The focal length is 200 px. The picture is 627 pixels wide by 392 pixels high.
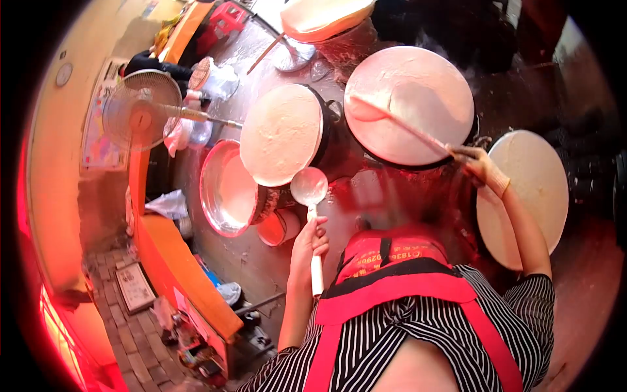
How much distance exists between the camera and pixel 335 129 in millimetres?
676

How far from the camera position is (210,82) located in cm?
172.1

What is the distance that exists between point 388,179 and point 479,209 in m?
0.939

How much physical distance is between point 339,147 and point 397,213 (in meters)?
0.805

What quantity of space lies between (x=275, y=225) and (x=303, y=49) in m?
1.588

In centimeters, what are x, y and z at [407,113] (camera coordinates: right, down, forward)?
(21.7, -23.4, 46.7)

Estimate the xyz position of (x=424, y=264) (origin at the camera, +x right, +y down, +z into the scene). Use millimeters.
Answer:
(151, 97, 274)

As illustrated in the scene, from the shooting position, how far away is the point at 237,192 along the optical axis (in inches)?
43.84

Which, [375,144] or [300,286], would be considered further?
[375,144]

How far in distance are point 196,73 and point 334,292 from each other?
232.8 cm

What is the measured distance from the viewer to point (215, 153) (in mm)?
1035

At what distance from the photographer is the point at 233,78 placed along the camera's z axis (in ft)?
6.067

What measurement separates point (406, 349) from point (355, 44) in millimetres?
897

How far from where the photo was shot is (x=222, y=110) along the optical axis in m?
2.012

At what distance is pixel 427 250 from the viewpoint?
0.415m

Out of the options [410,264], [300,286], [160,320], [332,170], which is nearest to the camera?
[410,264]

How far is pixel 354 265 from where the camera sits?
464 mm

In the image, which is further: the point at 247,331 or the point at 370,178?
the point at 247,331

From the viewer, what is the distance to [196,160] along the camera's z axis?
2.250m

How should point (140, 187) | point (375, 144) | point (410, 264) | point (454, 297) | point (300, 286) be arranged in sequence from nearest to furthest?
point (454, 297) → point (410, 264) → point (300, 286) → point (375, 144) → point (140, 187)

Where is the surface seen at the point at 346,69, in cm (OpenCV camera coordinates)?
(9.8, -63.4, 81.1)

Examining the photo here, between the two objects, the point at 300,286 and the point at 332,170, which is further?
the point at 332,170

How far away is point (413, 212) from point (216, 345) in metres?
1.751
